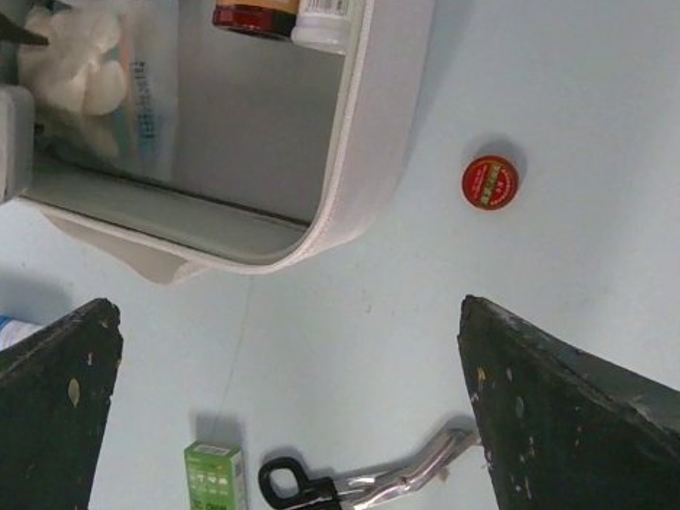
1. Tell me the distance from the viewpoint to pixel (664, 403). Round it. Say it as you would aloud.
Nine centimetres
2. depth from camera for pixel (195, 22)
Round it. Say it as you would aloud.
Thirty-four centimetres
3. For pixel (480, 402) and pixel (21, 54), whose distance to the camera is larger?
Pixel (21, 54)
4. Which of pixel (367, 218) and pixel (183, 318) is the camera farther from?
Pixel (183, 318)
